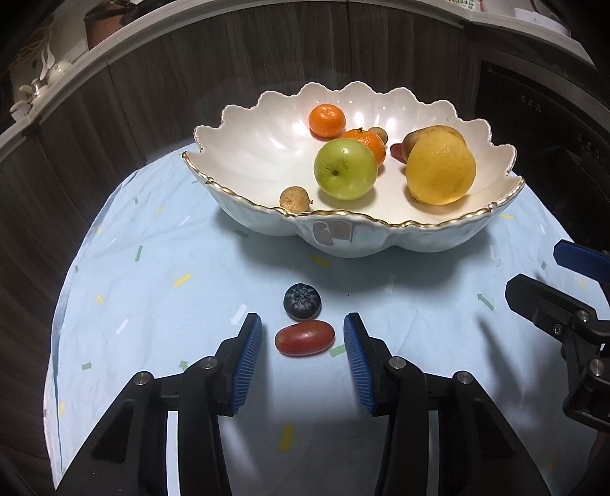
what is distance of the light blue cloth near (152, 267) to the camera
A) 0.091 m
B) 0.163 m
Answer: B
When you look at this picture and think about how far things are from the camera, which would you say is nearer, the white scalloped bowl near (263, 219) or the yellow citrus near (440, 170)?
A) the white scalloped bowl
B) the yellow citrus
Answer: A
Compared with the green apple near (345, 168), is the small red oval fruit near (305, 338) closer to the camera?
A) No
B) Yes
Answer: B
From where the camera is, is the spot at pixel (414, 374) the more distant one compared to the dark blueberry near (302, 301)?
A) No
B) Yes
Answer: A
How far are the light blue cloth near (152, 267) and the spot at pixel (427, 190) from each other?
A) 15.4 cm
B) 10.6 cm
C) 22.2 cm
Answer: C
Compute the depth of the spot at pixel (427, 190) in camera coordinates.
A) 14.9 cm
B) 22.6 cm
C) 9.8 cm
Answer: A
